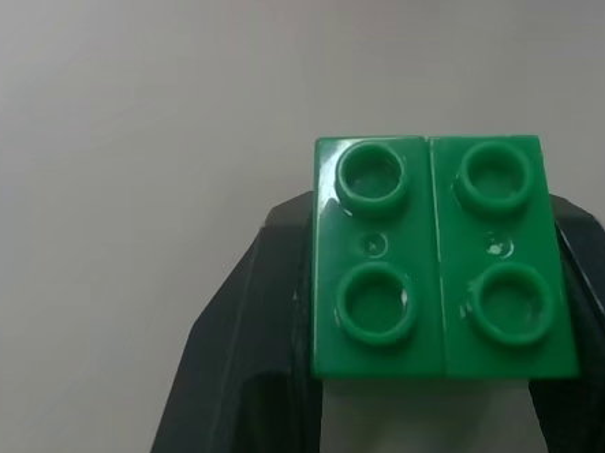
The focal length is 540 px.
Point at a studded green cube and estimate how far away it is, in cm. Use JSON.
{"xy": [439, 283], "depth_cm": 7.1}
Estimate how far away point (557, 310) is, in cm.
6.8
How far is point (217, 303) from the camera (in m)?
0.067
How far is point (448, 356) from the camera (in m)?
0.066
